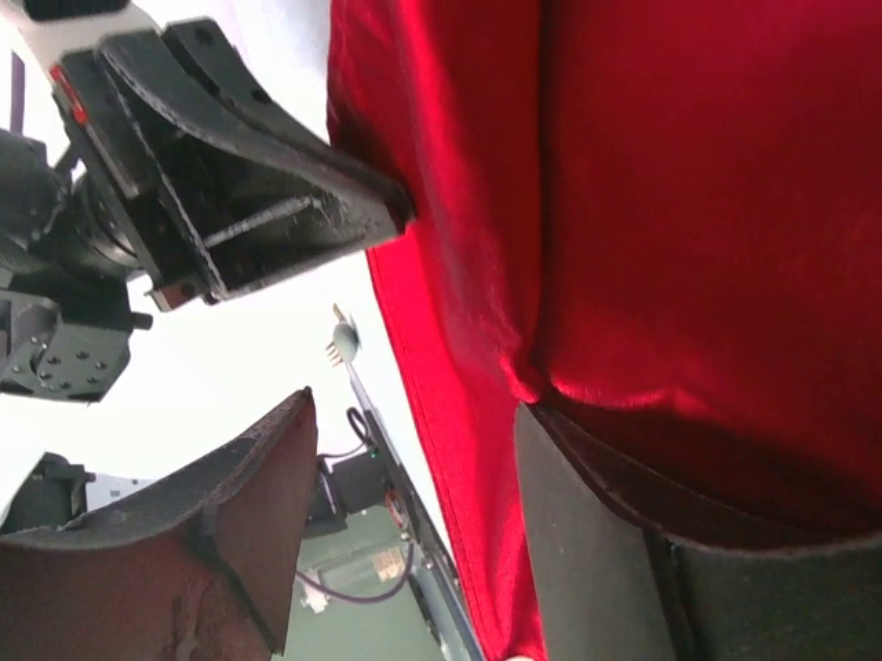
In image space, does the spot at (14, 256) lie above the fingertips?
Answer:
yes
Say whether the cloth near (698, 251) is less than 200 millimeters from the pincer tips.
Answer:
yes
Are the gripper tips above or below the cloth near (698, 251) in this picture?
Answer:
below
